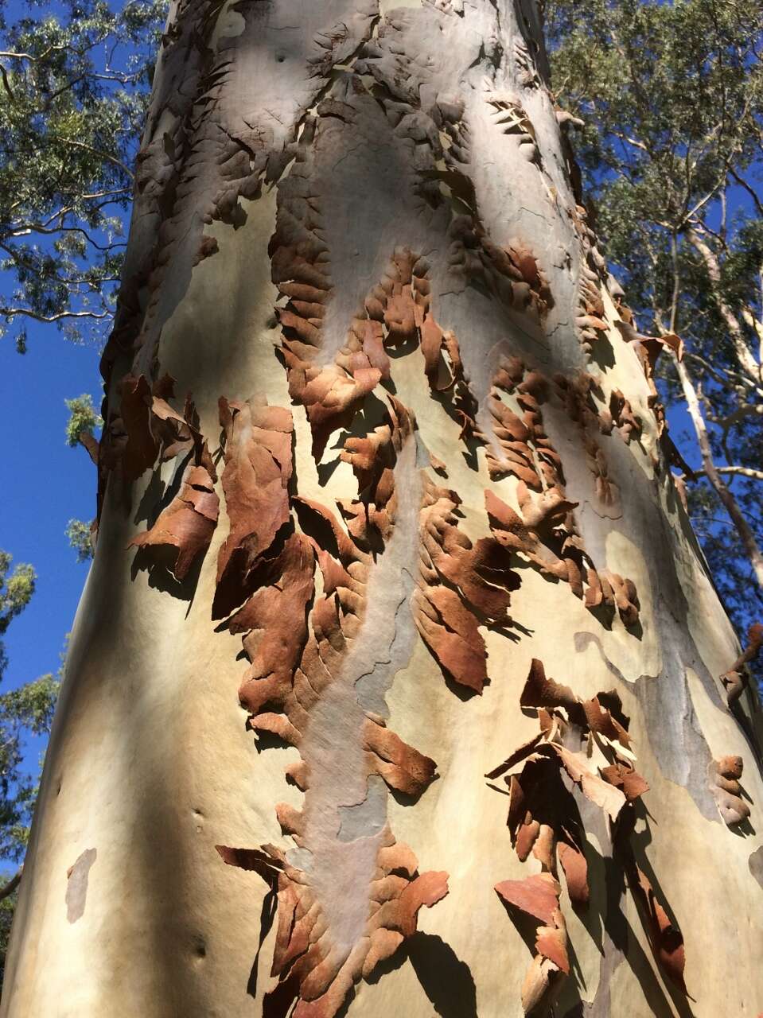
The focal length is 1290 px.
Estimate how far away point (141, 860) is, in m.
1.23
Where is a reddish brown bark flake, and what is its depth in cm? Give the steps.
Location: (251, 493)
Opposite edges: (231, 611), (262, 406)
Size in the image = √((262 - 231)² + (611 - 406)²) = 207 px
Actual size ≈ 22.0 cm
Distance = focal length · actual size / size in the image = 1290 · 22.0 / 207 = 137.1 cm
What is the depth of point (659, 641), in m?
1.54
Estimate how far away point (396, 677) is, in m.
1.31
